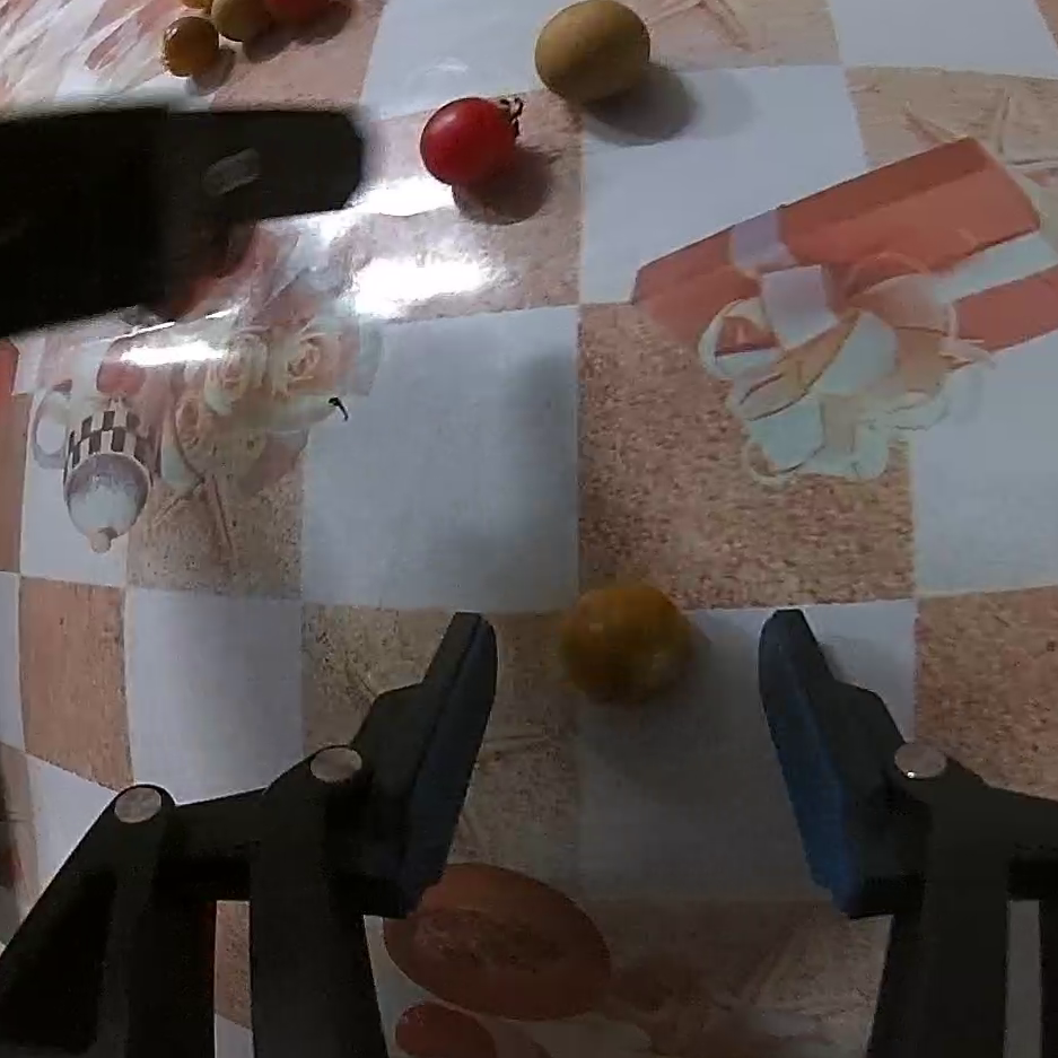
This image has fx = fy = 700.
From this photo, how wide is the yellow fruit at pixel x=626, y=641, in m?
Around 0.024 meters.
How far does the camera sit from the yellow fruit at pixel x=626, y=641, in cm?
Around 11.3 centimeters.
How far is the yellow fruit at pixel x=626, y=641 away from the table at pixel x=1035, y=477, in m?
Around 0.088 meters.
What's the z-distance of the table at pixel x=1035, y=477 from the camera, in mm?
Around 123 millimeters.
